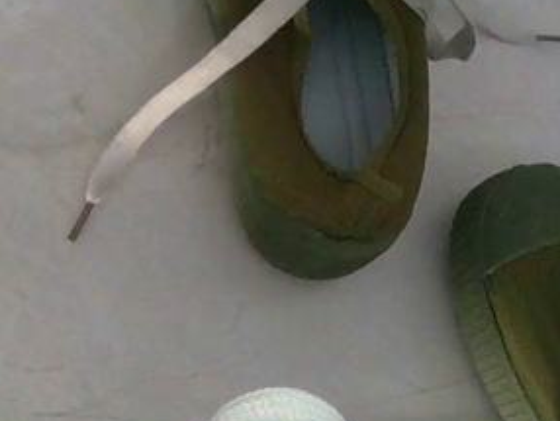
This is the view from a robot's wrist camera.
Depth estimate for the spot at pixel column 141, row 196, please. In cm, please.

31.3

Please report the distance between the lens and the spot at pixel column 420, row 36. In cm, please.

31.3

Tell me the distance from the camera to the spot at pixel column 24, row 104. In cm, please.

31.0

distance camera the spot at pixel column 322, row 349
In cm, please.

31.5

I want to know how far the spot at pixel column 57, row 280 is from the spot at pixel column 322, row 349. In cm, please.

10.9

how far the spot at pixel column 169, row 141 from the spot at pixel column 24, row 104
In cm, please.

6.2

